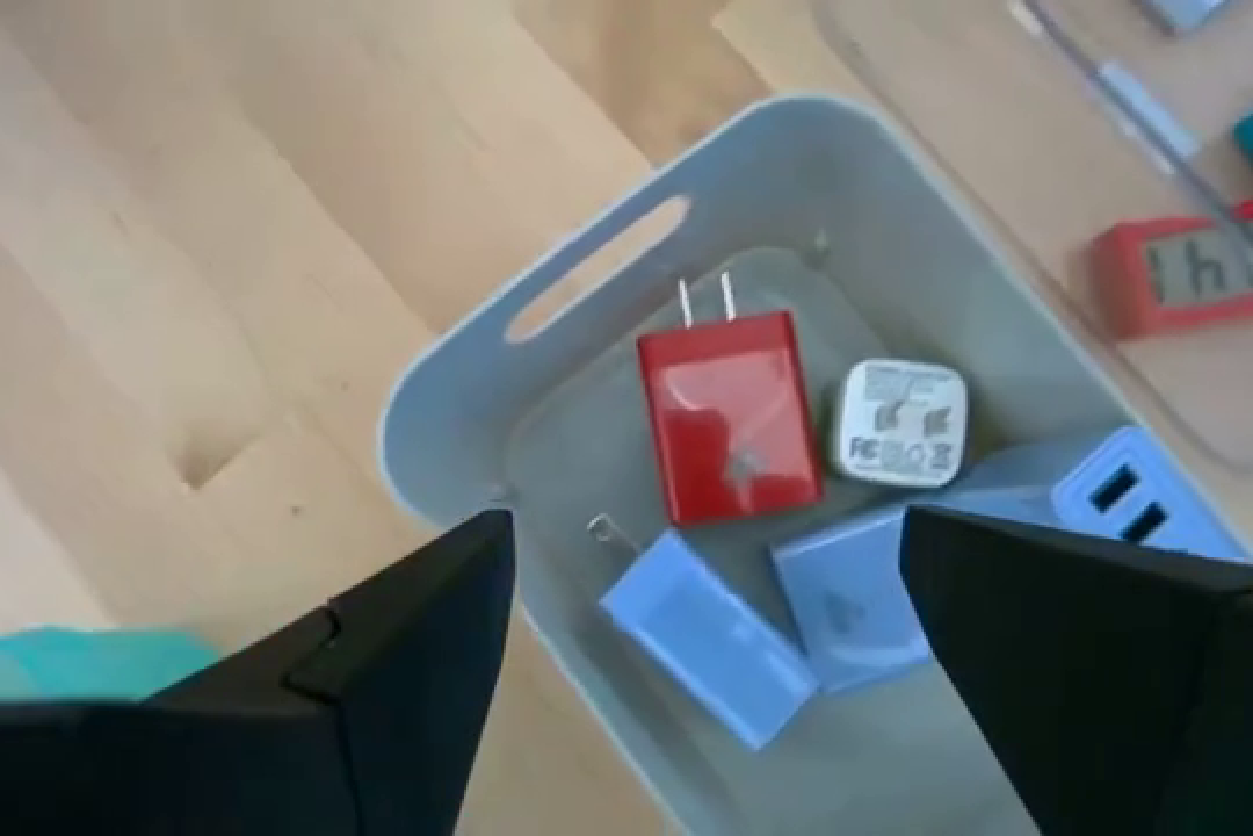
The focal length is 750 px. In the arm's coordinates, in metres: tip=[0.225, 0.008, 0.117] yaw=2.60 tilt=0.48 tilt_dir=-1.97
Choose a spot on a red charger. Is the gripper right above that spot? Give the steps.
Red charger: at (725, 423)
Spot straight below the gripper: (713, 525)
Gap right in the picture ≈ 0.004 m
Gap up in the picture ≈ 0.029 m
Picture right, in the arm's axes = (cos(yaw), sin(yaw)) = (cos(2.60), sin(2.60)) = (-0.857, 0.516)
Picture up, in the arm's axes = (-sin(yaw), cos(yaw)) = (-0.516, -0.857)
Move = gap right × picture right + gap up × picture up = 0.004 × (-0.857, 0.516) + 0.029 × (-0.516, -0.857) = (-0.018, -0.023) m
New position = tip + move = (0.225, 0.008) + (-0.018, -0.023) = (0.207, -0.015) m
Distance to move = √((-0.018)² + (-0.023)²) = 0.029 m
Lined up (within 0.02 m)? 0.029 ≥ 0.02, so no
